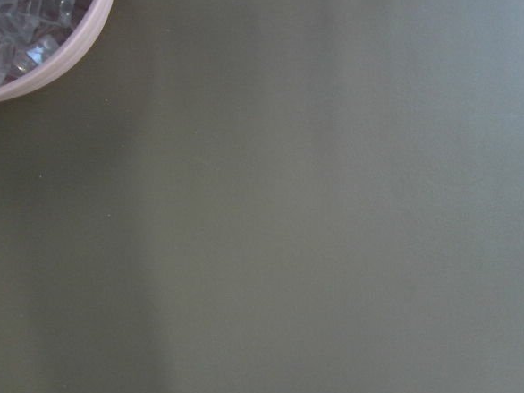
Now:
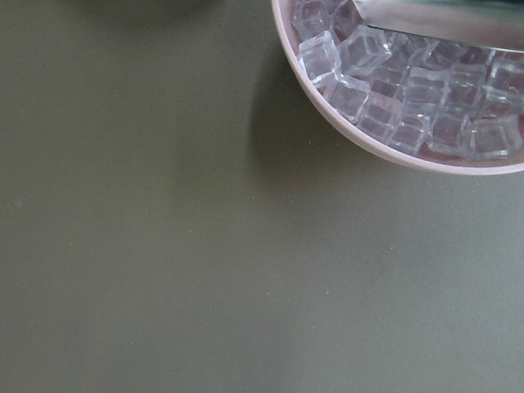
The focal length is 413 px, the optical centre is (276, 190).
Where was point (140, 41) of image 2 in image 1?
out of view
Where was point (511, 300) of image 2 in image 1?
[157, 195]
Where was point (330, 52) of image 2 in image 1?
out of view
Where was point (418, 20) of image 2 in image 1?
out of view
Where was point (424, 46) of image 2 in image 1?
out of view
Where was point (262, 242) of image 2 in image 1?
out of view
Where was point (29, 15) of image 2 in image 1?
out of view
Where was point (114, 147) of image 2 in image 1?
out of view
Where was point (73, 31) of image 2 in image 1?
out of view
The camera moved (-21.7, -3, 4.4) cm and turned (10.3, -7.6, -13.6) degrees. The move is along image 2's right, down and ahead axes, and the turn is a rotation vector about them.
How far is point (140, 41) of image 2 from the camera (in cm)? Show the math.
In image 1: out of view, so can't triangulate
Depth ≈ 30.6 cm
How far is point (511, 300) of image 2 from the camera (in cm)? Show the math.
In image 1: (157, 195)
Lens distortion: small
With the camera's turn undone = (157, 195) rotated by (-10.3, 7.6, 13.6) degrees = (206, 247)
Parallax in x = 206 - 511 = -305 px
Pixels from centre = 206 - 276 = -70 px
Depth = (focal length · move right - pixels from centre · move ahead) / parallax = (413 · (-21.7) - (-70) · 4.4) / (-305) = (-8962.1 - (-308)) / (-305) = -8654.1 / (-305) = 28.4 cm
